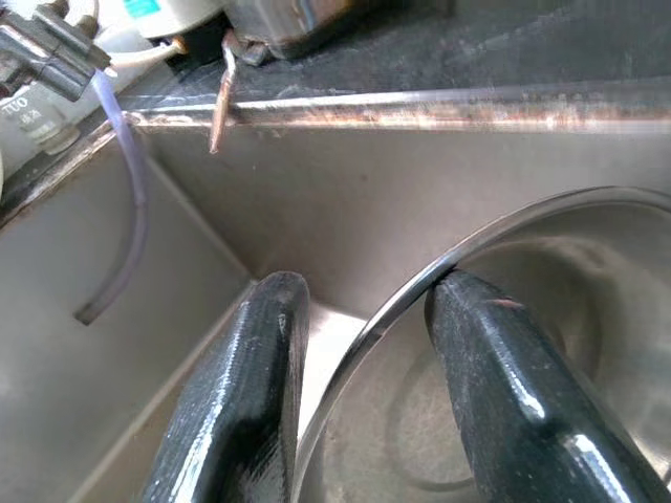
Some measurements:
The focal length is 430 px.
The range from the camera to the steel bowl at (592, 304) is 14.5 centimetres.
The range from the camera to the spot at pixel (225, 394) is 5.9 centimetres.
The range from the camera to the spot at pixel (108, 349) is 38.9 centimetres.
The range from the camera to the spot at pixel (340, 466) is 12.4 centimetres.
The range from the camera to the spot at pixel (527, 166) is 16.2 centimetres.
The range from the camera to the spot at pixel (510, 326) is 6.9 centimetres.
